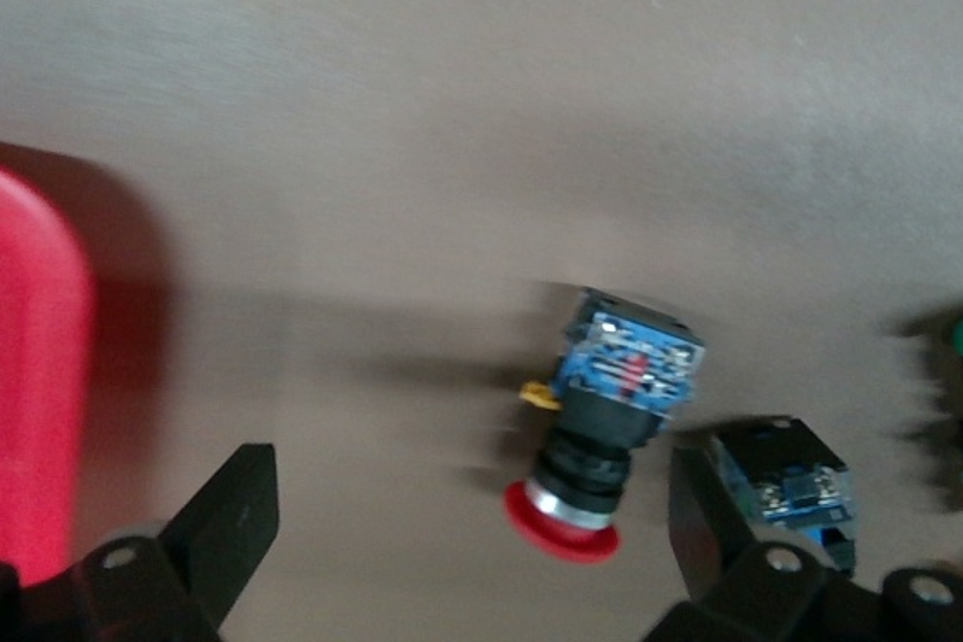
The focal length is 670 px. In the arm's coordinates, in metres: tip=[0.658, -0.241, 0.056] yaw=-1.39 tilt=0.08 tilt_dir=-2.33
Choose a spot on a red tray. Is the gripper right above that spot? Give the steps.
Red tray: pixel (37, 468)
Going straight down, the gripper lands at: (477, 395)
Offset right in the image ≈ -0.125 m
Offset up in the image ≈ -0.005 m
Image right, in the arm's axes = (cos(yaw), sin(yaw)) = (cos(-1.39), sin(-1.39)) = (0.180, -0.984)
Image up, in the arm's axes = (-sin(yaw), cos(yaw)) = (0.984, 0.180)
Move = offset right × image right + offset up × image up = -0.125 × (0.180, -0.984) + (-0.005) × (0.984, 0.180) = (-0.027, 0.122) m
Goal = tip + move = (0.658, -0.241) + (-0.027, 0.122) = (0.631, -0.119) m
Length of the move = √((-0.027)² + 0.122²) = 0.125 m
Lined up (within 0.02 m)? 0.125 ≥ 0.02, so no
